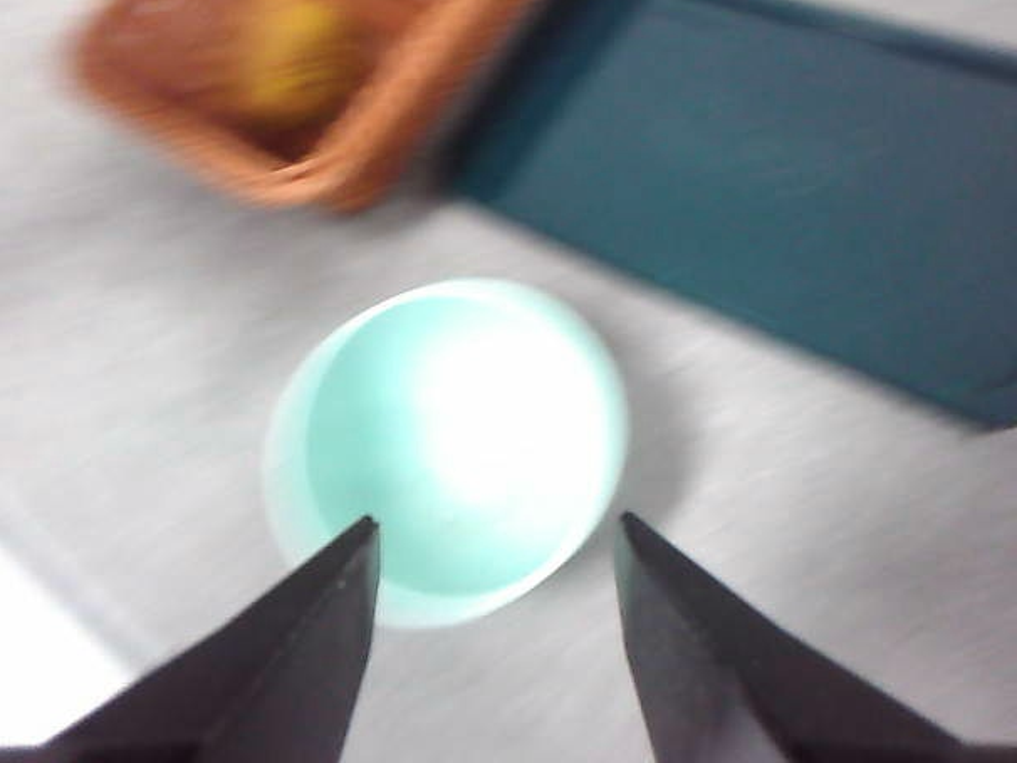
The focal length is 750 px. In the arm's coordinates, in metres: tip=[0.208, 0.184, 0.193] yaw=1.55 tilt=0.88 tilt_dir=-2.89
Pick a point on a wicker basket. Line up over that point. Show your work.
Wicker basket: at (433, 32)
Where the gripper would land: (637, 650)
Offset right in the image ≈ -0.058 m
Offset up in the image ≈ 0.240 m
Image right, in the arm's axes = (cos(yaw), sin(yaw)) = (cos(1.55), sin(1.55)) = (0.021, 1.000)
Image up, in the arm's axes = (-sin(yaw), cos(yaw)) = (-1.000, 0.021)
Move = offset right × image right + offset up × image up = -0.058 × (0.021, 1.000) + 0.240 × (-1.000, 0.021) = (-0.241, -0.053) m
Target = tip + move = (0.208, 0.184) + (-0.241, -0.053) = (-0.033, 0.131) m
Distance to move = √((-0.241)² + (-0.053)²) = 0.247 m
Lined up before moving (within 0.02 m)? 0.247 ≥ 0.02, so no
